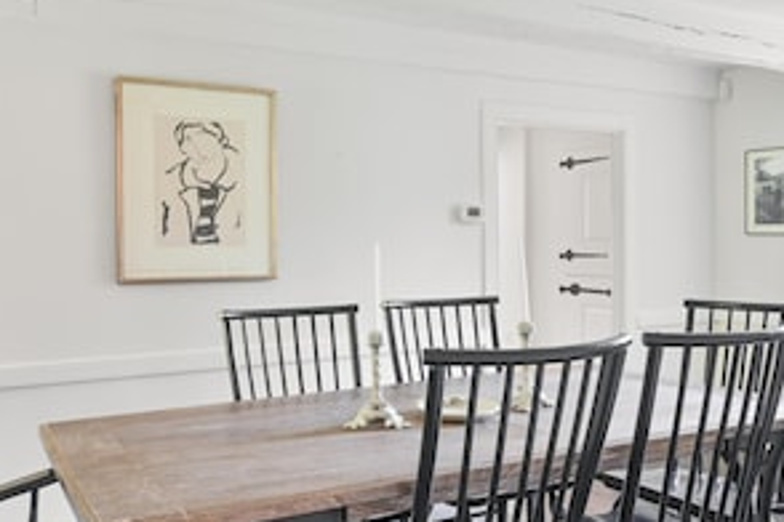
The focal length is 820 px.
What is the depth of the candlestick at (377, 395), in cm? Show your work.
Edges: (378, 332), (353, 430)
Real span ≈ 28.1 cm
Span in pixels = √((378 - 353)² + (430 - 332)²) = 101 px
Depth = focal length · real span / span in pixels = 820 · 28.1 / 101 = 228.1 cm
